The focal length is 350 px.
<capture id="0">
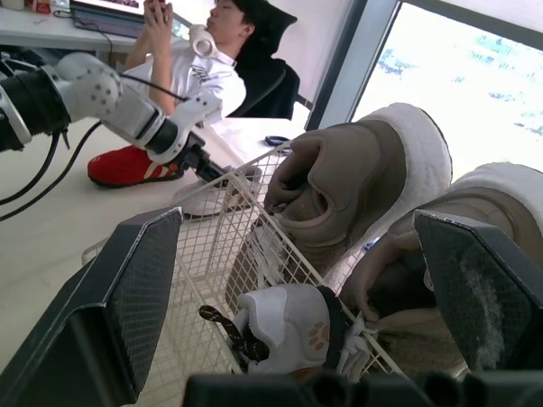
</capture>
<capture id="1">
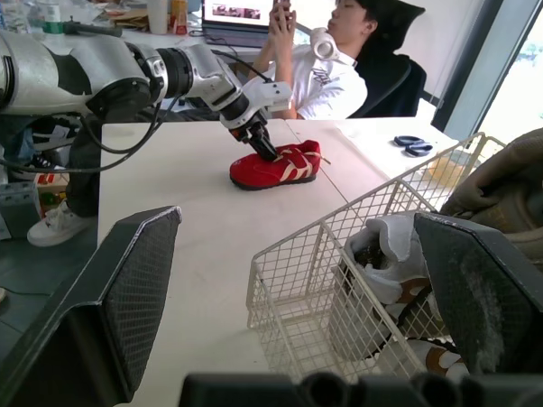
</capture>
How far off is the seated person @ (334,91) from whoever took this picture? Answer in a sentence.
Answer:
I'd estimate 1.157 m.
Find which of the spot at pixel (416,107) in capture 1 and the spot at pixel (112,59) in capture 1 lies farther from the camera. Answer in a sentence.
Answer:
The spot at pixel (416,107) in capture 1 sits farther back.
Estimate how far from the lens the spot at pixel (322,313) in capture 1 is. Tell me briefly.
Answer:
0.404 m or so.
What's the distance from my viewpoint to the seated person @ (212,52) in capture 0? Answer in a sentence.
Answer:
The camera is 1.195 m from the seated person @ (212,52) in capture 0.
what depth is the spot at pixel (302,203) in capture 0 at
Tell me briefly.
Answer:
Around 0.278 m.
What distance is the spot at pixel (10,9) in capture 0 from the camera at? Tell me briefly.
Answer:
Roughly 1.166 m.
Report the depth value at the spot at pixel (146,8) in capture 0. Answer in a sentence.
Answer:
It's about 1.011 m away.
